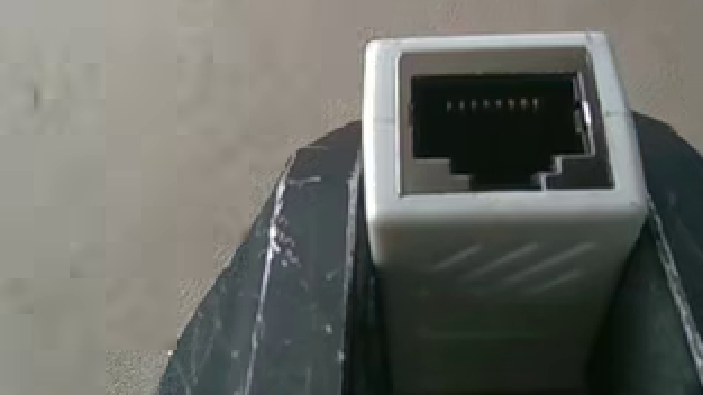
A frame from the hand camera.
Set the gripper width for the white coupler: how wide is it? In cm, please.

Close to 2.1 centimeters.

What is the distance between the camera and the white coupler? In cm, please.

I'd estimate 6.7 centimeters.

